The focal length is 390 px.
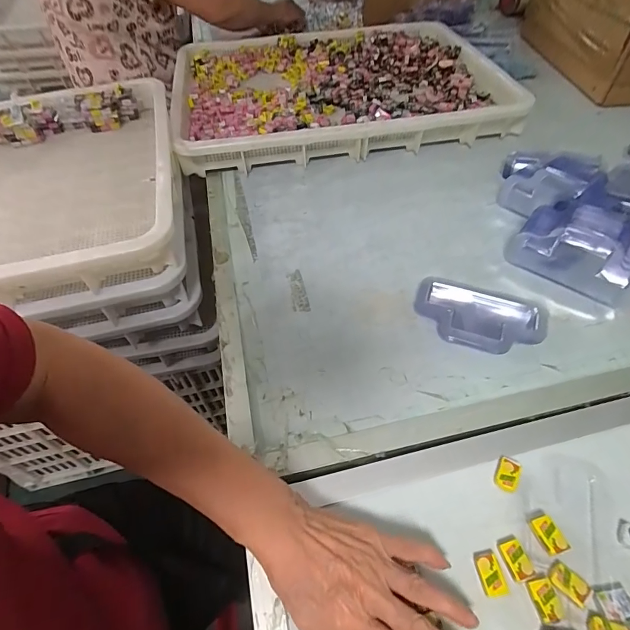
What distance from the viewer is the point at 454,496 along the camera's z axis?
0.342 metres

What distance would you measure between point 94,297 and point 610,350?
0.617 m

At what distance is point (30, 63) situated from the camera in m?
1.161

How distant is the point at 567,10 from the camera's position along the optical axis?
82.6 centimetres

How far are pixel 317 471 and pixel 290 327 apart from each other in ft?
0.561

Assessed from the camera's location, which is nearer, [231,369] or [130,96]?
[231,369]

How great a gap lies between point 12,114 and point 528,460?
0.925m

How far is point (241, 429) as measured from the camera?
0.389 metres

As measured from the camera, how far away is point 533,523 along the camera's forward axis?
0.318m

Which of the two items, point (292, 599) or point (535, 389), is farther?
point (535, 389)

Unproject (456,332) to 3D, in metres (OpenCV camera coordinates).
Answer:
(0.159, 0.020, 0.438)

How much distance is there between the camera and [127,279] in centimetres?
52.4

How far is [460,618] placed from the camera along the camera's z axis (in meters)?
0.275

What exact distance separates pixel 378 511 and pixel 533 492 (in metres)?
0.135

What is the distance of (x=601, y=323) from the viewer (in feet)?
1.501

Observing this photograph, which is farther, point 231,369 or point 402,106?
point 402,106

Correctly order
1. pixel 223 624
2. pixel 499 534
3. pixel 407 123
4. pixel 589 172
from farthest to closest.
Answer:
1. pixel 223 624
2. pixel 407 123
3. pixel 589 172
4. pixel 499 534

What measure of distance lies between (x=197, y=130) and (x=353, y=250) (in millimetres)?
404

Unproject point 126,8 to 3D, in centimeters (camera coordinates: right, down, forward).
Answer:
(-39.2, -63.6, 81.1)

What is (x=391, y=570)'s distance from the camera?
283 millimetres

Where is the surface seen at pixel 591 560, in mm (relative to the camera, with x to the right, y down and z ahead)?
(217, 193, 308)

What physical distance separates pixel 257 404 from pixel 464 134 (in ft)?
1.969

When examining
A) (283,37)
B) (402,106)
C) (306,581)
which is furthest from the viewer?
(283,37)
